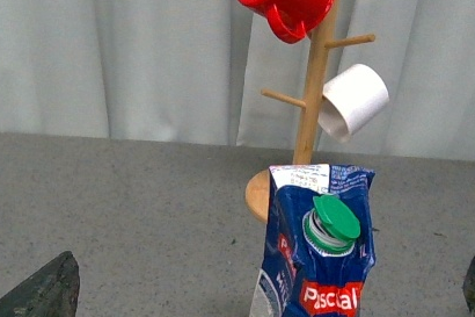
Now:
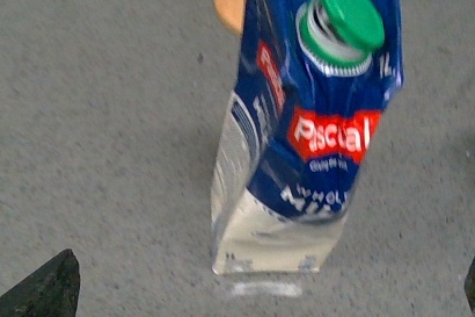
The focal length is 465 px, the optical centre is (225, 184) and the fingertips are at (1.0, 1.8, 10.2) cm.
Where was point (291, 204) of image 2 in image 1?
out of view
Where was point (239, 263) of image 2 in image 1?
out of view
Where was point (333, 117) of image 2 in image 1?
[331, 287]
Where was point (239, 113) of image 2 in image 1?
[265, 285]
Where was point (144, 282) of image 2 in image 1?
out of view
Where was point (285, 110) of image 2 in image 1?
[296, 281]
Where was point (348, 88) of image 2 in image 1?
[339, 266]
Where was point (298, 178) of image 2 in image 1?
out of view
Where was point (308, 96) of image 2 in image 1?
[311, 271]
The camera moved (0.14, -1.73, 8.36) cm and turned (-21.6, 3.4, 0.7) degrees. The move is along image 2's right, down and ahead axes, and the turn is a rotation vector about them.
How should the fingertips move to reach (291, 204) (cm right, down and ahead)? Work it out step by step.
Same point in image 1: out of view, so can't triangulate
Estimated depth: about 20.5 cm
Right of the camera = (x - centre x) * depth / focal length = (291 - 225) * 20.5 / 465 = 2.9 cm
Down from the camera = (y - centre y) * depth / focal length = (204 - 184) * 20.5 / 465 = 0.9 cm
Offset = (right, down, depth) - fingertips = (2.9, 0.9, 20.5) - (1.0, 1.8, 10.2) = (1.9, -0.9, 10.3) cm
Is that point where the fingertips would close? no
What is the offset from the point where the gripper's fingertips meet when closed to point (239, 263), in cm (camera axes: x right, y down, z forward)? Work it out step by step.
Same point in image 1: out of view, so can't triangulate
Estimated depth: about 29.8 cm
Right of the camera = (x - centre x) * depth / focal length = (239 - 225) * 29.8 / 465 = 0.9 cm
Down from the camera = (y - centre y) * depth / focal length = (263 - 184) * 29.8 / 465 = 5.1 cm
Offset = (right, down, depth) - fingertips = (0.9, 5.1, 29.8) - (1.0, 1.8, 10.2) = (-0.1, 3.3, 19.6) cm
Is that point where the fingertips would close? no
